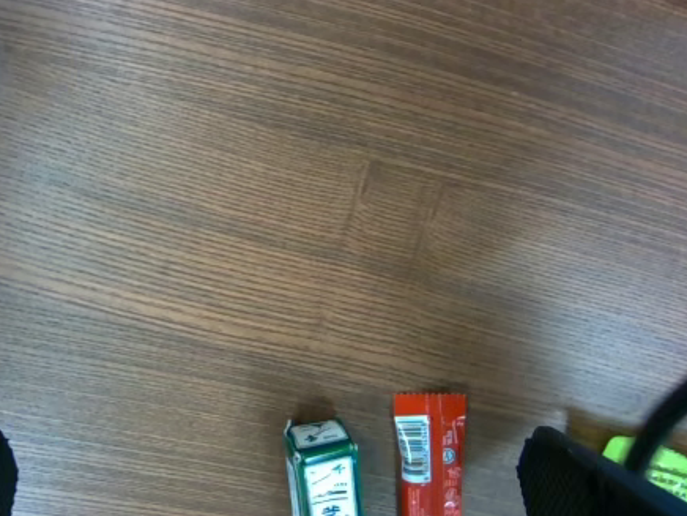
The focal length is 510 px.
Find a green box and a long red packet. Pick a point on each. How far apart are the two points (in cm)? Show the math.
Green box: pixel (323, 463), depth ≈ 22.2 cm
Long red packet: pixel (429, 414), depth ≈ 24.7 cm
Gap across the image ≈ 5.6 cm
Depth gap = 24.7 - 22.2 = 2.5 cm
Straight-line distance = sqrt(gap across the image^2 + depth gap^2) = sqrt(5.6^2 + 2.5^2) = 6.1 cm
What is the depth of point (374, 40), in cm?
23.2
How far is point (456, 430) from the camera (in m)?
0.248
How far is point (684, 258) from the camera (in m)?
0.261
